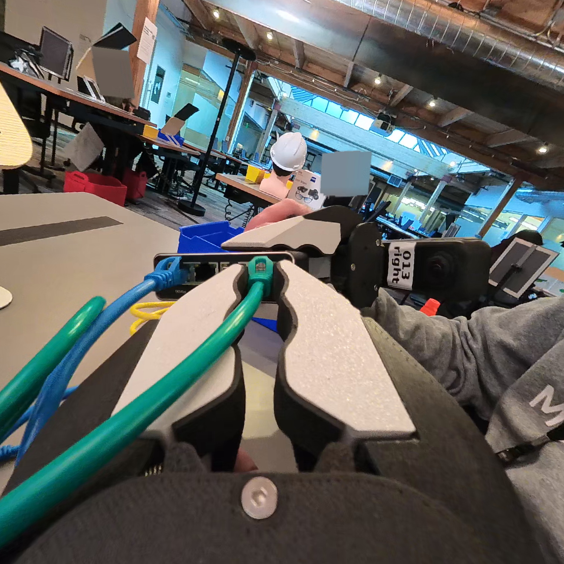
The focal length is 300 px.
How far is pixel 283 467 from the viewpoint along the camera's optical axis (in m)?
0.30

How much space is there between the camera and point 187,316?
9.2 cm

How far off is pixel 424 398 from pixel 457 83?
486.4cm

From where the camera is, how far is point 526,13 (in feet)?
10.96

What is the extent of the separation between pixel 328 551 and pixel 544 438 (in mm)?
365

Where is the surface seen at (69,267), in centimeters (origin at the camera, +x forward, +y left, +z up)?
(45.6, 34.5, 2.0)

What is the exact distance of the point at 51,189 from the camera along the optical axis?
261.8cm

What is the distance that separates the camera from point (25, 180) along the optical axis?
2.31 metres

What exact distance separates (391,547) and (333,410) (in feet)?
0.08

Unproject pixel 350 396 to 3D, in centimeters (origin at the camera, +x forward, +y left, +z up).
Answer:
(7.0, -1.6, -2.7)

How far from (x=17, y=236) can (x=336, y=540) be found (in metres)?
0.64

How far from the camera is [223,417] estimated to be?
67mm

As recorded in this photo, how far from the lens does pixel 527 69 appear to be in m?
3.29

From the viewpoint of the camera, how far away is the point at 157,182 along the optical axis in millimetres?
4279

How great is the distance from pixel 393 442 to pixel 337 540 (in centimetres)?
2.4

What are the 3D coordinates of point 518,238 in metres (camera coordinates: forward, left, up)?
(1.993, -1.458, 0.255)

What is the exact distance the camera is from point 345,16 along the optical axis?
3.71 meters
